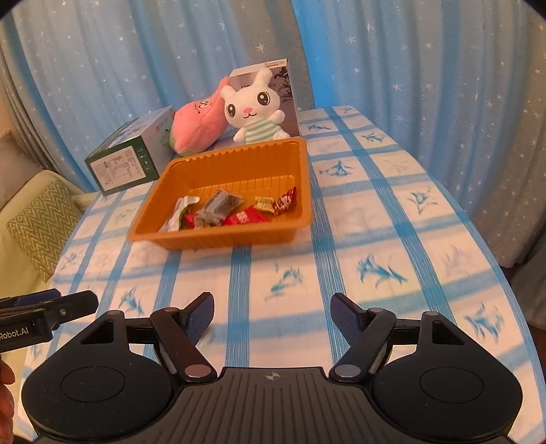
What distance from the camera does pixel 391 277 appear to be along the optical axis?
0.29 meters

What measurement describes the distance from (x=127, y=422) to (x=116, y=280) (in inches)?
16.78

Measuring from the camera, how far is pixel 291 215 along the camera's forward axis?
0.40m

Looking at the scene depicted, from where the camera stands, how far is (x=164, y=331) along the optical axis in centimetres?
7.5

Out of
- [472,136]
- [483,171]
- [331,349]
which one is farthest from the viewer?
[483,171]

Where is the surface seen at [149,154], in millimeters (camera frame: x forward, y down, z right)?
(547, -198, -299)

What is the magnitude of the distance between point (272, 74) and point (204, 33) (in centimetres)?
41.2

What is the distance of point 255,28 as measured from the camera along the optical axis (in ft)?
1.76

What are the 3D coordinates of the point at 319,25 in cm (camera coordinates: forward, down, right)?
(55.7, -62.6, 13.9)

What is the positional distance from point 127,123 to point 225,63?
390 mm

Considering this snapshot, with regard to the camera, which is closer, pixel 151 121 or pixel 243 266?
pixel 243 266

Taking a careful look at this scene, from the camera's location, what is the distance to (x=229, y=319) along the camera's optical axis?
0.984ft

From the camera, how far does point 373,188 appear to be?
0.41 m

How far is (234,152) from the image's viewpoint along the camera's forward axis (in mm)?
454

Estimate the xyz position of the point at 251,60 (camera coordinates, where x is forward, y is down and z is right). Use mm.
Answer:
(618, -516, -61)

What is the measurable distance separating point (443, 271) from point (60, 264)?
0.73 m

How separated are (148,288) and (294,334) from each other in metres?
0.23

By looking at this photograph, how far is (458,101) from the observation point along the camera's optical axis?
1.923 feet

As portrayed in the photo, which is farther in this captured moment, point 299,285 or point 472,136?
point 472,136

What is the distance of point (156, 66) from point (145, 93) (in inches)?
4.47

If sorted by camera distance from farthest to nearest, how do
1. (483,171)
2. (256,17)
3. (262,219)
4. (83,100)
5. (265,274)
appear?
(83,100)
(483,171)
(256,17)
(262,219)
(265,274)

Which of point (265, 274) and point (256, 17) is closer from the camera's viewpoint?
point (265, 274)

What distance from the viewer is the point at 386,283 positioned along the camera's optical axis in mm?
286
